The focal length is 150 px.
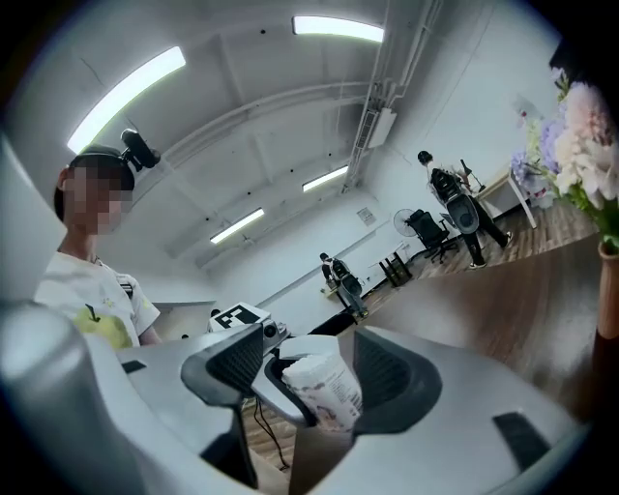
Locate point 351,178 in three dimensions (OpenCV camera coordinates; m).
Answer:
(1.151, -2.069, 3.723)

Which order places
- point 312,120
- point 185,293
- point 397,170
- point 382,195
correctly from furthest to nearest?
point 382,195, point 397,170, point 185,293, point 312,120

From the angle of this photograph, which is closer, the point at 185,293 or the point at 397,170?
the point at 185,293

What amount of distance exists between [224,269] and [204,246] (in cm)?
87.0

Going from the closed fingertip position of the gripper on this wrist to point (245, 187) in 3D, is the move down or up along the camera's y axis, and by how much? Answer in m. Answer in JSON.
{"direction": "up", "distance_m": 1.336}

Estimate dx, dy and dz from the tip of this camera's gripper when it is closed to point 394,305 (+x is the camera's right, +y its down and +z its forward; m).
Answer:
(0.447, 0.220, 0.576)

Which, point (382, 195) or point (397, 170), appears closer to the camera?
point (397, 170)

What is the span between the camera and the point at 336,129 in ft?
7.460

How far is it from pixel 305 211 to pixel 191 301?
140.37 inches

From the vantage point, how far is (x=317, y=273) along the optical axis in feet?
12.282

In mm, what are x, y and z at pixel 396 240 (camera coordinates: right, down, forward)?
(2513, -369, 3914)

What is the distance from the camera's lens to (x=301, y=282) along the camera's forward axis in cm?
368.2

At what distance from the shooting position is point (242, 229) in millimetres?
3411

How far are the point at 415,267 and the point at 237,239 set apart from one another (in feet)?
14.680

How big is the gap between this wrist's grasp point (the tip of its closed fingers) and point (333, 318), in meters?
1.121

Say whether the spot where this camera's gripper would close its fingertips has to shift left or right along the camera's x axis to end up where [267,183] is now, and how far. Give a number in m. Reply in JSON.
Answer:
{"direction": "left", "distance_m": 0.881}

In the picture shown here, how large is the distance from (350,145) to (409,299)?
372.9 centimetres

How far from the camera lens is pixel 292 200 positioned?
367.7cm

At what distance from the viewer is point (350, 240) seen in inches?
153.40

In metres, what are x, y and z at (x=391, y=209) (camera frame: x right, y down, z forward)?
(2.326, -1.250, 3.793)

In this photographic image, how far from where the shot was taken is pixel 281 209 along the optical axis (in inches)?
145.84

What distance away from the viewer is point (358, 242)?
3.892m

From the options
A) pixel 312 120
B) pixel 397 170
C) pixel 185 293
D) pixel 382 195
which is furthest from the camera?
pixel 382 195

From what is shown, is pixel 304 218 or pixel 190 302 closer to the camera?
pixel 190 302

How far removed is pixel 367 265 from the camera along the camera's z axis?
12.321ft

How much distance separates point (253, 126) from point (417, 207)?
370.6 centimetres

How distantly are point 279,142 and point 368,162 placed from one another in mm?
2653
